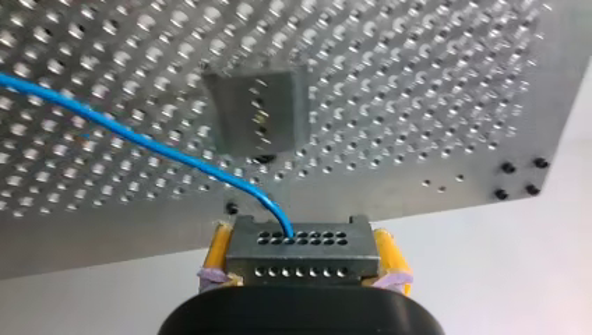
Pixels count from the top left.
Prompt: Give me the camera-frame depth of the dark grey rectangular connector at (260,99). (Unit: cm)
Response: 17.2 cm

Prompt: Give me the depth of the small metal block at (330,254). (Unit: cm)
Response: 11.2 cm

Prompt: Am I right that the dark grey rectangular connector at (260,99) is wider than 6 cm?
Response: No

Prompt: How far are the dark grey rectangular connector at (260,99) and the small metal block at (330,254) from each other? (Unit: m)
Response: 0.084 m

